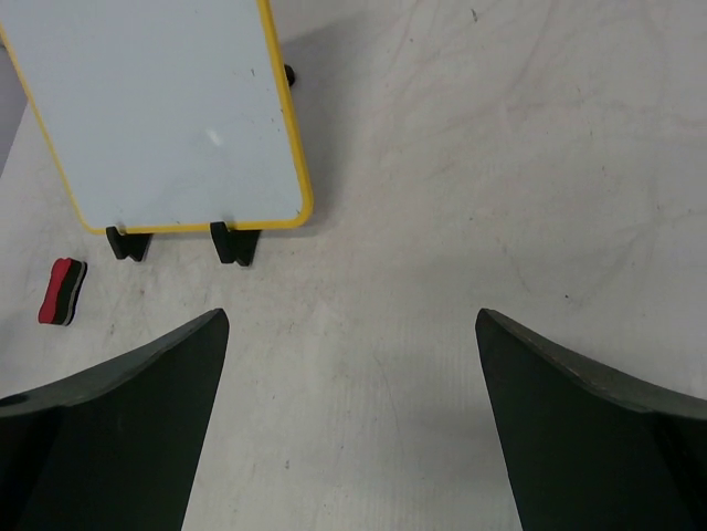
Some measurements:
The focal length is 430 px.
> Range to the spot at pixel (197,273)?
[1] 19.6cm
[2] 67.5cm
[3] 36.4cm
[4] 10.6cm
[3]
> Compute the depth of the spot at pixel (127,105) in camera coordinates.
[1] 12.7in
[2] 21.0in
[1]
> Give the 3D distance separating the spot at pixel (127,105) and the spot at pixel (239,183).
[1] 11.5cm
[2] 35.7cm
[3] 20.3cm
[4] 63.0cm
[1]
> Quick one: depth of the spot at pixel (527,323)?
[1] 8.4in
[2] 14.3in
[1]
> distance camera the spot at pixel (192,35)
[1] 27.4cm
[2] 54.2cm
[1]
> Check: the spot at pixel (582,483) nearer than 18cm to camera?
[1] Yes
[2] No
[1]
